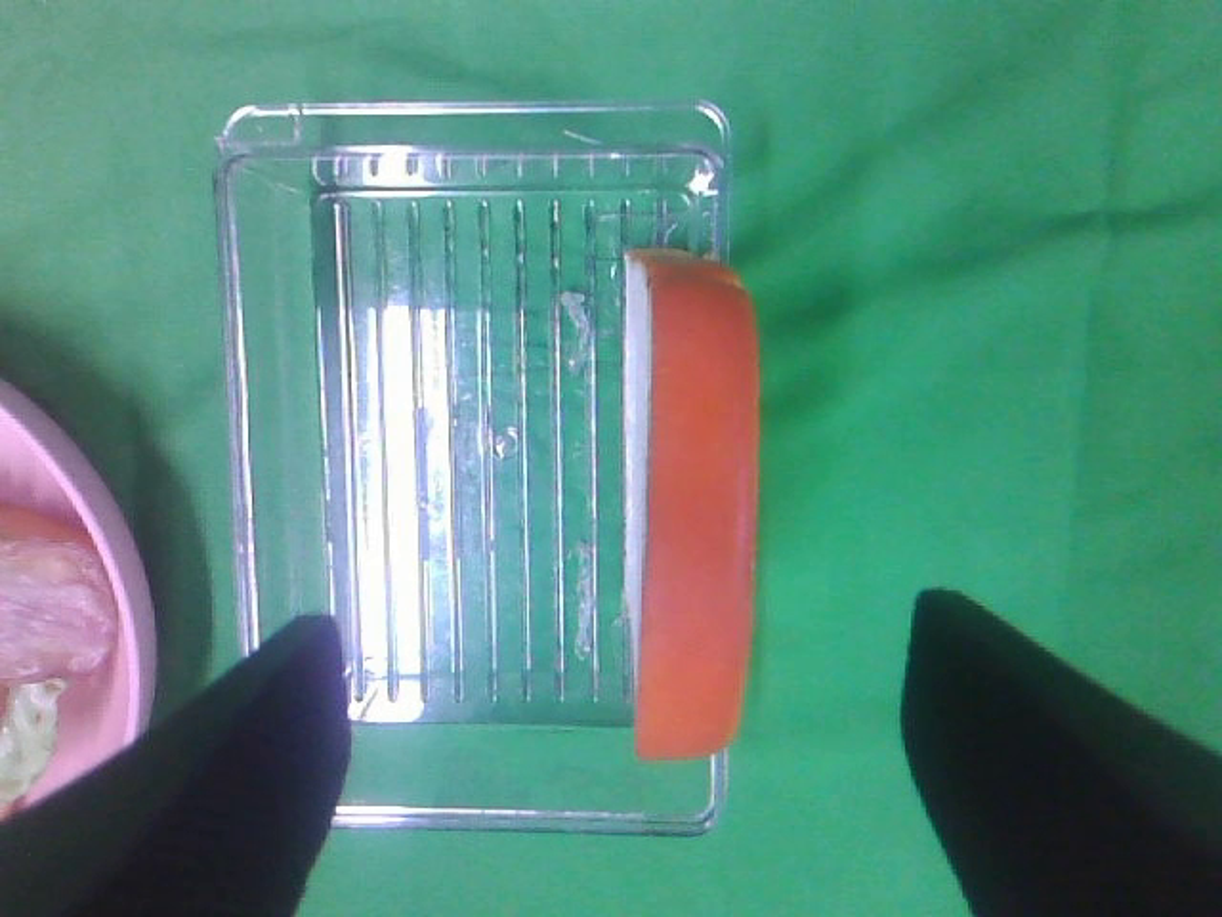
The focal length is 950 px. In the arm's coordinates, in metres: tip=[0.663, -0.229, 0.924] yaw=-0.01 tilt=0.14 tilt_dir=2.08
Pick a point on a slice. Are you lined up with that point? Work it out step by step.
Slice: at (690, 342)
Spot straight below the gripper: (626, 536)
Offset right in the picture ≈ 0.011 m
Offset up in the picture ≈ 0.034 m
Picture right, in the arm's axes = (cos(yaw), sin(yaw)) = (cos(-0.01), sin(-0.01)) = (1.000, -0.010)
Picture up, in the arm's axes = (-sin(yaw), cos(yaw)) = (0.010, 1.000)
Move = offset right × picture right + offset up × picture up = 0.011 × (1.000, -0.010) + 0.034 × (0.010, 1.000) = (0.011, 0.034) m
Goal = tip + move = (0.663, -0.229) + (0.011, 0.034) = (0.674, -0.195) m
Length of the move = √(0.011² + 0.034²) = 0.036 m
Lined up (within 0.02 m)? 0.036 ≥ 0.02, so no
